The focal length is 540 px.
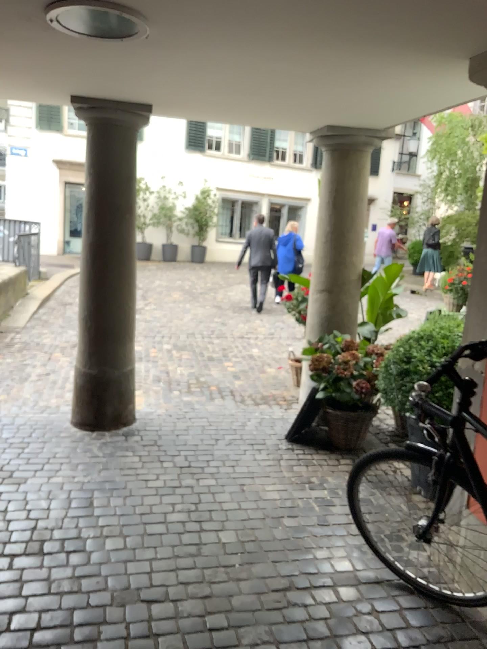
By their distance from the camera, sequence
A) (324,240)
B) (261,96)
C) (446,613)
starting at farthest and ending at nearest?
(324,240) > (261,96) > (446,613)

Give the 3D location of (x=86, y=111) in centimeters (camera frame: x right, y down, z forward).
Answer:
(-100, -132, 347)

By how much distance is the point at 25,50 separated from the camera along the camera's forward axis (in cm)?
249

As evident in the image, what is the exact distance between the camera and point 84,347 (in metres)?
3.73

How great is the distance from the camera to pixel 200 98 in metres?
3.26

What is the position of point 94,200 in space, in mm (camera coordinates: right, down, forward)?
(-985, -776, 3590)

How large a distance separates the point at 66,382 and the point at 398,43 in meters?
3.71

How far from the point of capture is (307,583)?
7.31ft

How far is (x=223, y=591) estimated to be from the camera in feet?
7.01

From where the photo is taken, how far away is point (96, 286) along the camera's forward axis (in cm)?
366

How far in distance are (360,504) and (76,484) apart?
4.95 feet

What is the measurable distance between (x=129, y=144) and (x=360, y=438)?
2533 mm

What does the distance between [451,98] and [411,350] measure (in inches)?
50.3

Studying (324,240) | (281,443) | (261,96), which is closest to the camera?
(261,96)

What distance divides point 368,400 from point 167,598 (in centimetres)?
194

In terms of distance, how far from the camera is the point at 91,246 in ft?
11.9

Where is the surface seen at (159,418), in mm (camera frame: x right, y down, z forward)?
(-617, 754, 4043)

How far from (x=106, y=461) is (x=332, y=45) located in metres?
2.51

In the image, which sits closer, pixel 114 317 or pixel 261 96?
pixel 261 96

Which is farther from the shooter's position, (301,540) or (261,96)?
(261,96)

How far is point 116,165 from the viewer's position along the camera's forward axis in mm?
3572

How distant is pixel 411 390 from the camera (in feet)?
9.39

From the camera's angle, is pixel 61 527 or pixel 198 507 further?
pixel 198 507
